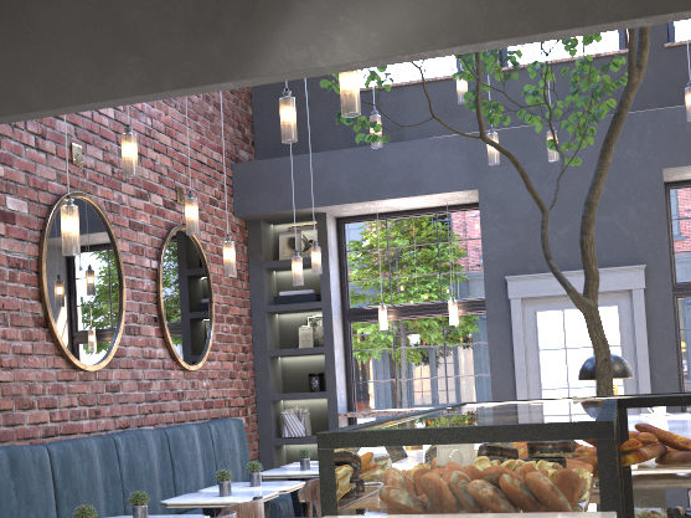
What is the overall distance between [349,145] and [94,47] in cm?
679

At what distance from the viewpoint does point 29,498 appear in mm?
5846

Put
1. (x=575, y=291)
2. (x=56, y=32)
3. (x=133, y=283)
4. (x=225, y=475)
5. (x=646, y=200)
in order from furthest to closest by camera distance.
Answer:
(x=646, y=200) → (x=133, y=283) → (x=225, y=475) → (x=575, y=291) → (x=56, y=32)

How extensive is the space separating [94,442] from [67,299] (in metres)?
0.93

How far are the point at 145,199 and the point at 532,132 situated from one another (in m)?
3.46

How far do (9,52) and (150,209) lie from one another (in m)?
4.16

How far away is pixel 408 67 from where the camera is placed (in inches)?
435

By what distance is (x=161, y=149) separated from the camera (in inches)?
344

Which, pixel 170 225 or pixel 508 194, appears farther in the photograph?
pixel 508 194

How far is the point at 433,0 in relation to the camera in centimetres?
388

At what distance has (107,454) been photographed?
271 inches

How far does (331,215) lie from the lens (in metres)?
10.7

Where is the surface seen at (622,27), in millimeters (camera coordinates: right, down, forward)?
(900, -752, 3798)

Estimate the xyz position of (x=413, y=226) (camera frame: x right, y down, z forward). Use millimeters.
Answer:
(642, -302, 10679)

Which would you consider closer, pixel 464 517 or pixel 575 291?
pixel 464 517

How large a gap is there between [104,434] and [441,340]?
4.13 m

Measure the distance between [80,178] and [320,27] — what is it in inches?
147

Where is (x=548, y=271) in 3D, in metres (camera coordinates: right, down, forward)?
(1.71, 0.11, 9.59)

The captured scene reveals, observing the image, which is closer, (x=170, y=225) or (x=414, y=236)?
(x=170, y=225)

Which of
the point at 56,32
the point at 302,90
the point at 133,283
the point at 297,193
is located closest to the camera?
the point at 56,32

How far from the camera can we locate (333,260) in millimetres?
10569

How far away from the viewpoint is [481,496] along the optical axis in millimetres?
1909

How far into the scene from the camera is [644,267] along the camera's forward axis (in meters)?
9.36
